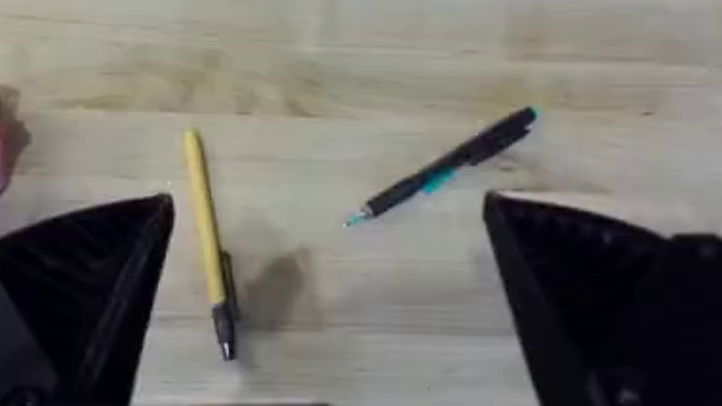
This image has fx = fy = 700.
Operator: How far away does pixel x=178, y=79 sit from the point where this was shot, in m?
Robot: 0.453 m.
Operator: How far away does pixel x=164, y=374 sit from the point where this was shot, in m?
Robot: 0.420 m.
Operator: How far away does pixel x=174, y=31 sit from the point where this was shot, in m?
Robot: 0.459 m.
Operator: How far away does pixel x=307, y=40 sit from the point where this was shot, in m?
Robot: 0.466 m.
